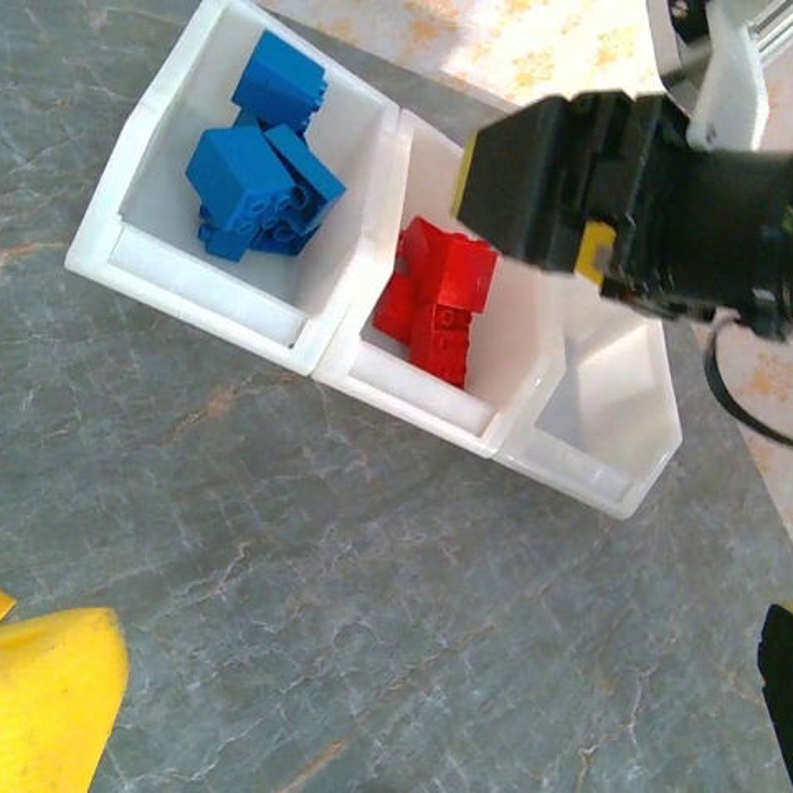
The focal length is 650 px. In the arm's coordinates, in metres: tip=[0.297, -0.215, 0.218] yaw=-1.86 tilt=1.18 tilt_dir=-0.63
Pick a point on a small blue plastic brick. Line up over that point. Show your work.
Small blue plastic brick: at (281, 90)
Spot straight below the gripper: (81, 760)
Error right in the picture ≈ -0.006 m (measured in the arm's xy plane; from this camera angle, the point appears right of the landing spot)
Error up in the picture ≈ 0.314 m
Picture right, in the arm's axes = (cos(yaw), sin(yaw)) = (cos(-1.86), sin(-1.86)) = (-0.285, -0.958)
Picture up, in the arm's axes = (-sin(yaw), cos(yaw)) = (0.958, -0.285)
Move = error right · picture right + error up · picture up = -0.006 · (-0.285, -0.958) + 0.314 · (0.958, -0.285) = (0.303, -0.084) m
Target = tip + move = (0.297, -0.215) + (0.303, -0.084) = (0.600, -0.299) m
Distance to move = √(0.303² + (-0.084)²) = 0.314 m
Lined up to begin with (within 0.02 m)? 0.314 ≥ 0.02, so no
